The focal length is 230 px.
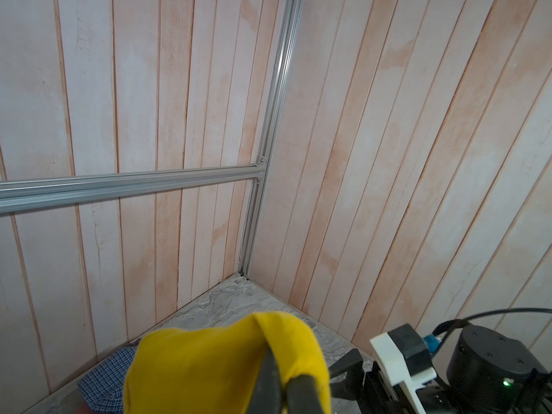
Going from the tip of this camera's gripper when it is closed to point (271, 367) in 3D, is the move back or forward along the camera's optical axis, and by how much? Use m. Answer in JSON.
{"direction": "back", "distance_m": 0.020}

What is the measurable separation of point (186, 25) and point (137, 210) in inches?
14.03

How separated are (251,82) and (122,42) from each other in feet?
1.060

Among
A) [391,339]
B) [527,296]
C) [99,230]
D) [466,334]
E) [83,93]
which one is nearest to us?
[391,339]

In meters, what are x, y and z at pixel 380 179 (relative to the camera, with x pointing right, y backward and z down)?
(0.289, -0.631, -0.069)

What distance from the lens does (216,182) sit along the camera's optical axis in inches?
24.88

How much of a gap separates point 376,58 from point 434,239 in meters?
0.461

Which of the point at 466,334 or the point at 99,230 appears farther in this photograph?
the point at 99,230

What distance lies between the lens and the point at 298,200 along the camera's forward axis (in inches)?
29.98

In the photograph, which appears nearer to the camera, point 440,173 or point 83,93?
point 83,93

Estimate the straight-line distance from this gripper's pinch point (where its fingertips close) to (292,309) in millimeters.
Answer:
724

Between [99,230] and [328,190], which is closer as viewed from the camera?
[99,230]

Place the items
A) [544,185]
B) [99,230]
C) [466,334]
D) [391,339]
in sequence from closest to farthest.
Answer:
[391,339] → [466,334] → [99,230] → [544,185]

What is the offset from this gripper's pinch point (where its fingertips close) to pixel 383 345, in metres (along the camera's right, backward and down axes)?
(0.105, -0.130, 0.075)

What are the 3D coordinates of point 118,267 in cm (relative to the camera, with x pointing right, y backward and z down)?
(-33.2, -50.0, 12.0)

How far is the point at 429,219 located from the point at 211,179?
57.6 centimetres

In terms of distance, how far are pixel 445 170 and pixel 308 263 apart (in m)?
0.464

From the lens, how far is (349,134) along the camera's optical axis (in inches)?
25.68

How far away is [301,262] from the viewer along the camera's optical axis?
31.37 inches

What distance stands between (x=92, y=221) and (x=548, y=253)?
0.942 metres

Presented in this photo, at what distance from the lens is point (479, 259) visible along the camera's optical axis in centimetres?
55.1

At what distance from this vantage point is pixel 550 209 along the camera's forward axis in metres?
0.479

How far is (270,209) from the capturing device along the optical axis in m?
0.820

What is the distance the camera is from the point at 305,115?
0.704m

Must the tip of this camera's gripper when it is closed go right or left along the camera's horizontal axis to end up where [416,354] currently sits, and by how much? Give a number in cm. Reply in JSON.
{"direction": "right", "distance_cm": 12.8}

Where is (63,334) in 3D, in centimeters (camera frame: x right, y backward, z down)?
(-40.0, -44.5, 22.5)

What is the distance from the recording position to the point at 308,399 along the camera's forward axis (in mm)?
60
